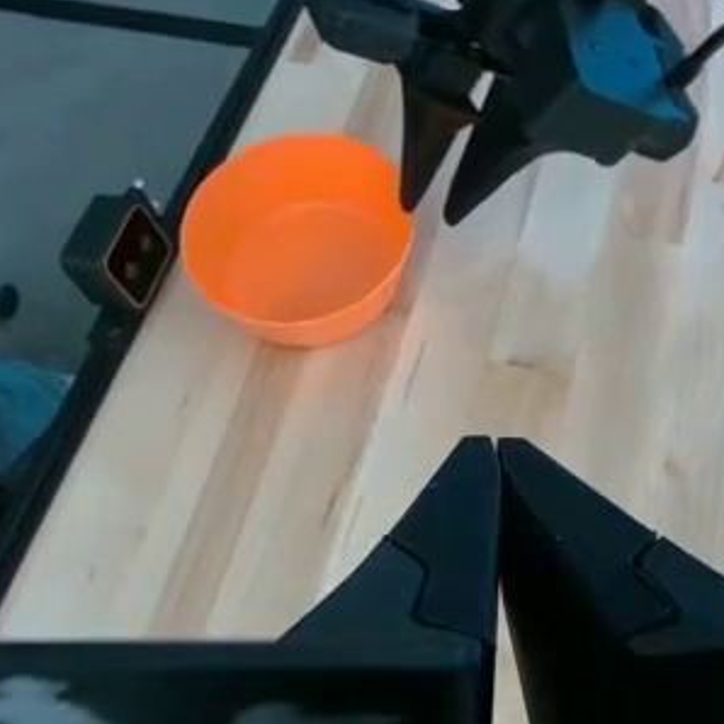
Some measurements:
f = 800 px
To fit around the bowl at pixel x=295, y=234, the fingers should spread 4.6 in.
